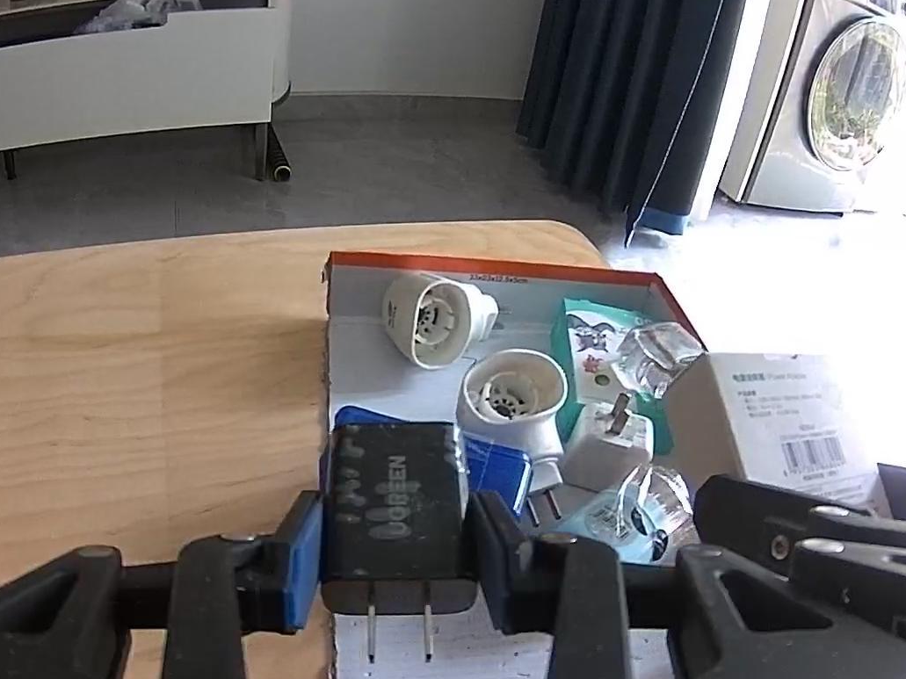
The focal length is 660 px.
Suppose both were swapped for identical balls at the same spots. Which ball would appear larger, the black charger located at x=399, y=486 or the small white adapter located at x=433, y=315? Answer in JSON.
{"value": "the black charger"}
If you cropped rows off the bottom of the photo one at a time, which of the black charger located at x=399, y=486 or the small white adapter located at x=433, y=315 would disappear first? Answer in JSON.
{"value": "the black charger"}
